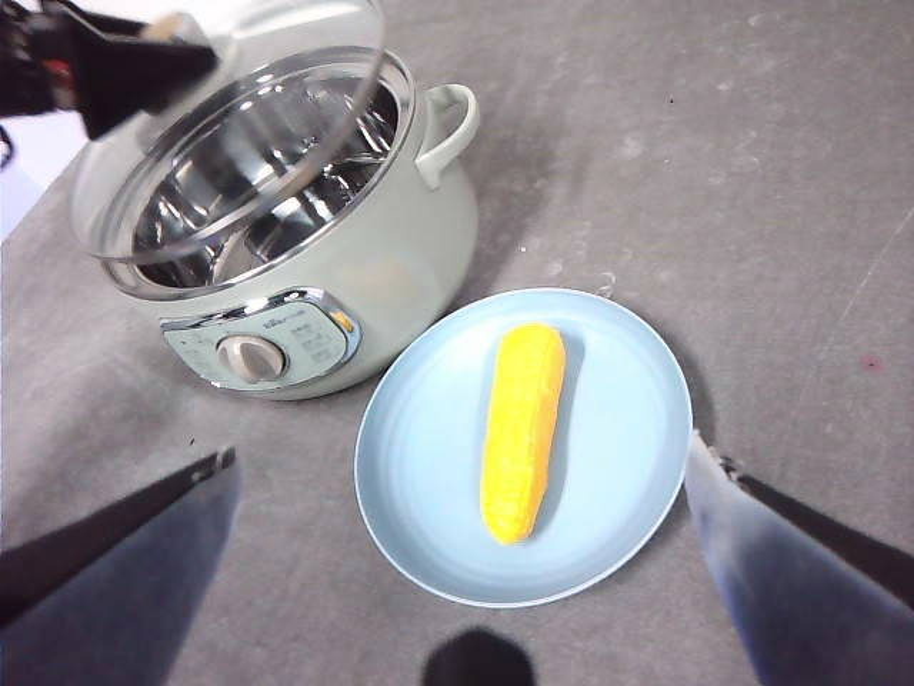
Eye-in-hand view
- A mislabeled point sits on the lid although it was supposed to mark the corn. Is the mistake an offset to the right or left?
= left
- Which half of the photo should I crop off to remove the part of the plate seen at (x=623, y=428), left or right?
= right
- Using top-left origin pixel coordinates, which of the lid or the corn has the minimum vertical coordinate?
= the lid
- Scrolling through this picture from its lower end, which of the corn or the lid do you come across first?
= the corn
